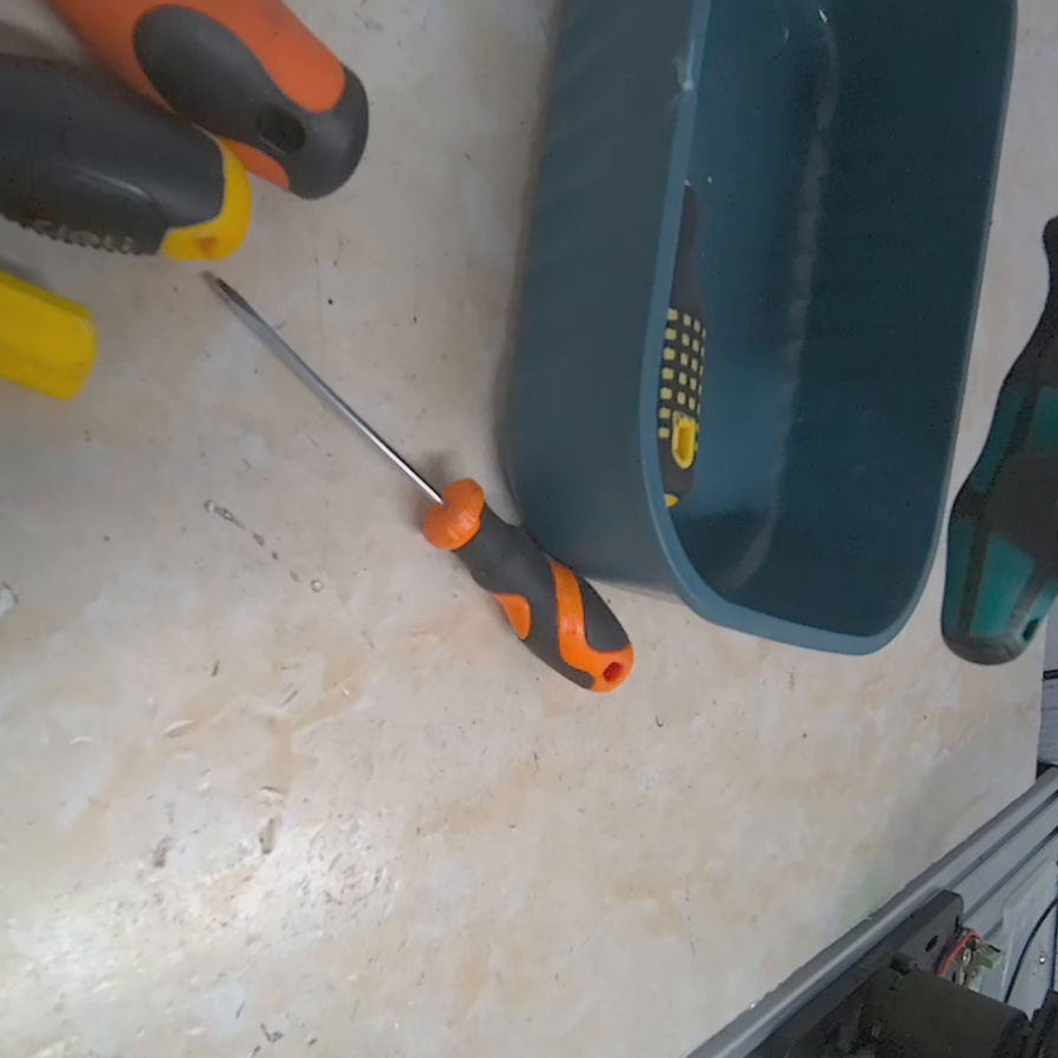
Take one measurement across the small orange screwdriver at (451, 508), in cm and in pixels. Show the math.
Real span ≈ 14.8 cm
Edge pixels: (232, 289), (624, 681)
Span in the image = √((624 − 232)² + (681 − 289)²) = 554 px
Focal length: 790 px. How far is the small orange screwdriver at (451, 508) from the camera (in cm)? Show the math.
Distance = focal length × real span ÷ span in the image = 790 × 14.8 ÷ 554 = 21.1 cm
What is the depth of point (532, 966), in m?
0.265
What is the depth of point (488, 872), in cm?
24.7
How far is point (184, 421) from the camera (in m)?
0.174
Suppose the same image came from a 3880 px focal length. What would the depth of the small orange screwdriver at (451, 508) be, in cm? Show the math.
Distance = focal length × real span ÷ span in the image = 3880 × 14.8 ÷ 554 = 103.7 cm
